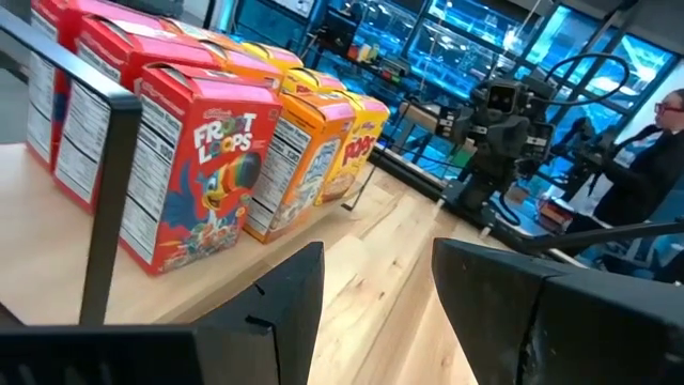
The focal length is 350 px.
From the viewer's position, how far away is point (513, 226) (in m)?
0.702

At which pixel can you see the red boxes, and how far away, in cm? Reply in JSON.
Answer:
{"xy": [191, 170], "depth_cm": 18.7}

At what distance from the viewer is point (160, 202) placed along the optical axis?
0.185 metres

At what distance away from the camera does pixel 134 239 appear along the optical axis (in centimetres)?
20.2

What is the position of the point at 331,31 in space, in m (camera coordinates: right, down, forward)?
(-0.105, -1.351, 2.846)

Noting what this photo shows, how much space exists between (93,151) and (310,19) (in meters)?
3.012

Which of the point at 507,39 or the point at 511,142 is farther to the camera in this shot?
the point at 507,39

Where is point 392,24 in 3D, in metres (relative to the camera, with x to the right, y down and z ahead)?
(0.388, -1.376, 2.770)

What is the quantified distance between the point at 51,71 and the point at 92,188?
0.075 metres

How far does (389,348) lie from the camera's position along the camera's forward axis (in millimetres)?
314

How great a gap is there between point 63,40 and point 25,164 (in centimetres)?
9.4

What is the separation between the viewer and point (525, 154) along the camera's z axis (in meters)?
0.590

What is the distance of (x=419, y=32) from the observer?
2752 mm

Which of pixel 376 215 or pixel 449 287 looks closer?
pixel 449 287

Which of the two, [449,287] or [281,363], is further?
[449,287]

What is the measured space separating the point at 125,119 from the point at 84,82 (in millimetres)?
14

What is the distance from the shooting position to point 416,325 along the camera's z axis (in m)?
0.357

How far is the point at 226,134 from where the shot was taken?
0.193m
